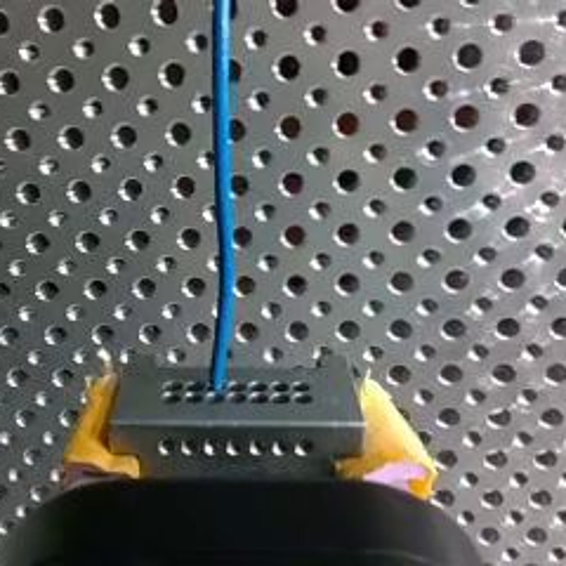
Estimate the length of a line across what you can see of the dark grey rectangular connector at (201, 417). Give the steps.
Physical span ≈ 4.0 cm
Edges: (114, 417), (362, 417)
Span in pixels = 362 - 114 = 248 px
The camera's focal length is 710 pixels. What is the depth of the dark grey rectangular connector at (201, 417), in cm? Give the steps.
Depth = focal length × physical span / span in pixels = 710 × 4.0 / 248 = 11.5 cm
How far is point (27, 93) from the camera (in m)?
0.256
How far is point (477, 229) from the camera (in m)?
0.261
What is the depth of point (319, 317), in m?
0.281
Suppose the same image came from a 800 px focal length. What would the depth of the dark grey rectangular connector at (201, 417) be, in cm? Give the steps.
Depth = focal length × physical span / span in pixels = 800 × 4.0 / 248 = 12.9 cm
